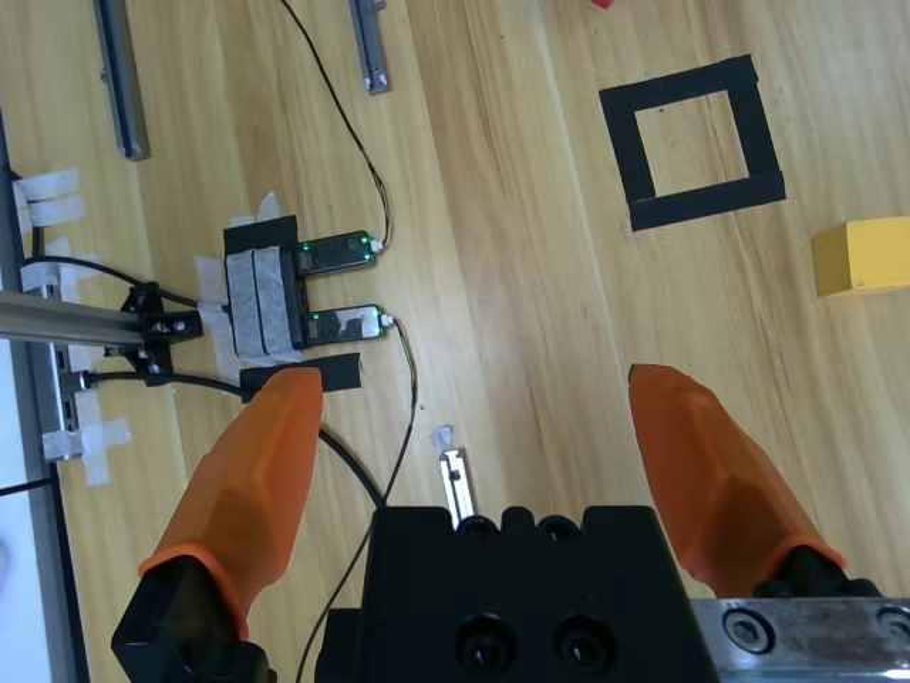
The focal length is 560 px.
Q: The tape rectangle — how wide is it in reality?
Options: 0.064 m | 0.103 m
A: 0.103 m
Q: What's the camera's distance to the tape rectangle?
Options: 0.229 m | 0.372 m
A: 0.372 m
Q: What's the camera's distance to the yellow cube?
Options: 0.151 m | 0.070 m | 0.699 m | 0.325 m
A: 0.325 m
